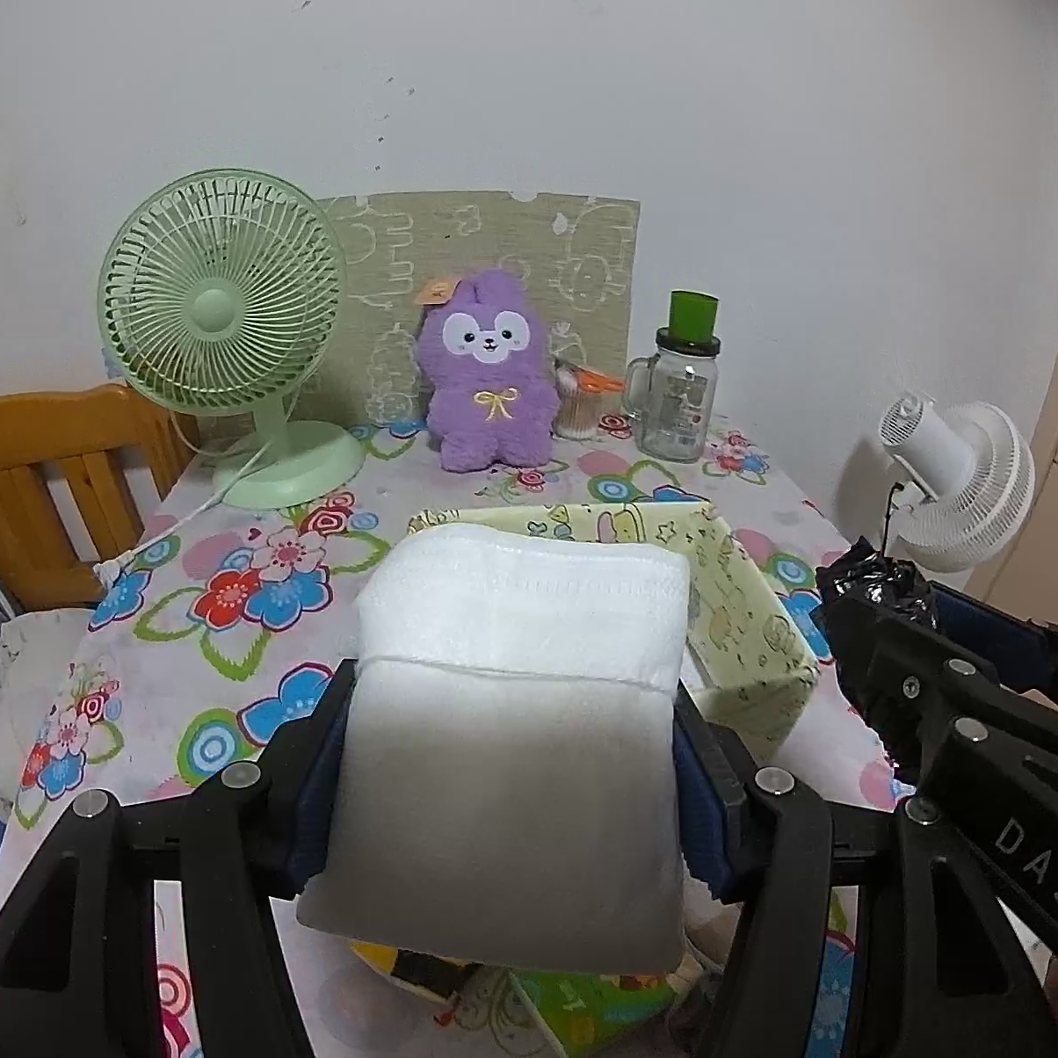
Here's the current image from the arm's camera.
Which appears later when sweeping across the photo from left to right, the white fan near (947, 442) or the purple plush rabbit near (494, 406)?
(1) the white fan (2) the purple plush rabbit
(1) the white fan
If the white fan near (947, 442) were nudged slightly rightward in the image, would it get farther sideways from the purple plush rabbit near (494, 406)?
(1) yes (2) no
(1) yes
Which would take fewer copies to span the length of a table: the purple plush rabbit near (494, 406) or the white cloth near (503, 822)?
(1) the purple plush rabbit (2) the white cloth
(1) the purple plush rabbit
